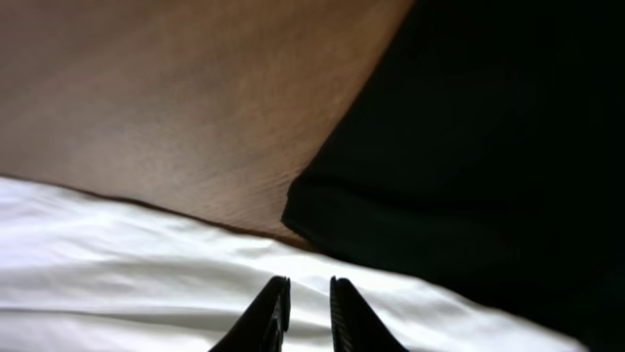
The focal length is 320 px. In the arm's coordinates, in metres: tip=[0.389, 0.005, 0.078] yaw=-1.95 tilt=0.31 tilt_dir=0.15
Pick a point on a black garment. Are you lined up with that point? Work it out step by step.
Black garment: at (456, 191)
Going straight down, the gripper lands at: (335, 209)
Gap right in the image ≈ 0.065 m
Gap up in the image ≈ 0.014 m
Image right, in the arm's axes = (cos(yaw), sin(yaw)) = (cos(-1.95), sin(-1.95)) = (-0.370, -0.929)
Image up, in the arm's axes = (-sin(yaw), cos(yaw)) = (0.929, -0.370)
Move = gap right × image right + gap up × image up = 0.065 × (-0.370, -0.929) + 0.014 × (0.929, -0.370) = (-0.011, -0.066) m
New position = tip + move = (0.389, 0.005) + (-0.011, -0.066) = (0.378, -0.061) m
Distance to move = √((-0.011)² + (-0.066)²) = 0.067 m
Lined up (within 0.02 m)? 0.067 ≥ 0.02, so no
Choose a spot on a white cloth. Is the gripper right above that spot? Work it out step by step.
White cloth: at (129, 279)
Going straight down, the gripper lands at: (335, 209)
Gap right in the image ≈ -0.143 m
Gap up in the image ≈ -0.057 m
Image right, in the arm's axes = (cos(yaw), sin(yaw)) = (cos(-1.95), sin(-1.95)) = (-0.370, -0.929)
Image up, in the arm's axes = (-sin(yaw), cos(yaw)) = (0.929, -0.370)
Move = gap right × image right + gap up × image up = -0.143 × (-0.370, -0.929) + (-0.057) × (0.929, -0.370) = (0.000, 0.154) m
New position = tip + move = (0.389, 0.005) + (0.000, 0.154) = (0.389, 0.159) m
Distance to move = √(0.000² + 0.154²) = 0.154 m
Lined up (within 0.02 m)? 0.154 ≥ 0.02, so no
